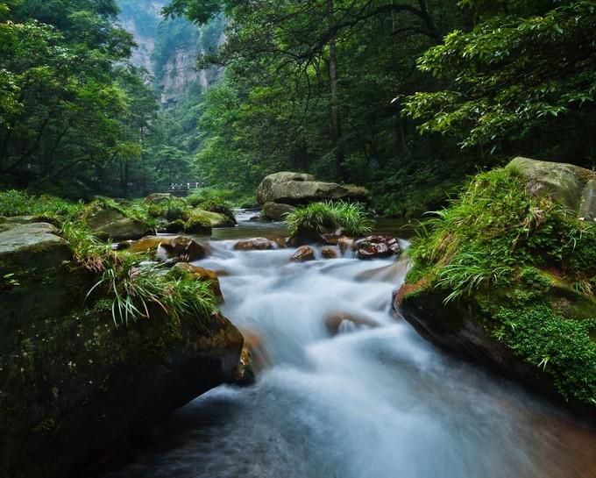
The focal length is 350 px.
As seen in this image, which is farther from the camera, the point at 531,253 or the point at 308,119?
the point at 308,119

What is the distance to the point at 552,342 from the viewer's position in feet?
9.18

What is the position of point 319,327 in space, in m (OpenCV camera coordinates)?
(0.29, 1.20, 4.73)

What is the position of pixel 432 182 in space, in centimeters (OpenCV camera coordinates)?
(448, -187, 1166)

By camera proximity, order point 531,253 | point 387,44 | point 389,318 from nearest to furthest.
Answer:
point 531,253 < point 389,318 < point 387,44

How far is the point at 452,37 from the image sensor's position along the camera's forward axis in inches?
201

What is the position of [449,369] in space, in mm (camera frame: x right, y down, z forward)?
(1569, 1355, 3629)

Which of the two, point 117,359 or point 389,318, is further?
point 389,318

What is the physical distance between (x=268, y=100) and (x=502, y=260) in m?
15.3

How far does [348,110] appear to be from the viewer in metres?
15.2

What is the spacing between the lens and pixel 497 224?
3688mm

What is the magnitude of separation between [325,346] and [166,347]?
225cm

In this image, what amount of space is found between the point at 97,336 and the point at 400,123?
565 inches

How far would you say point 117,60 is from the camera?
1991 cm

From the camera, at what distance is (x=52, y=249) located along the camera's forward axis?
8.15ft

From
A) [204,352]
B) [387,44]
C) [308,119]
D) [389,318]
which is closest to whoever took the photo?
[204,352]

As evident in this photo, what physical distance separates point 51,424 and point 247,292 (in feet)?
12.0

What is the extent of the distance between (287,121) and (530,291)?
575 inches

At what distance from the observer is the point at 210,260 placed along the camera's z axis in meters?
6.88

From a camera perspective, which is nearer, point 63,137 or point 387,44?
point 387,44

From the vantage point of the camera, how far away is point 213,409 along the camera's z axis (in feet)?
10.2

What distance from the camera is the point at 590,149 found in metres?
6.98

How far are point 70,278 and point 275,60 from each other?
506 inches
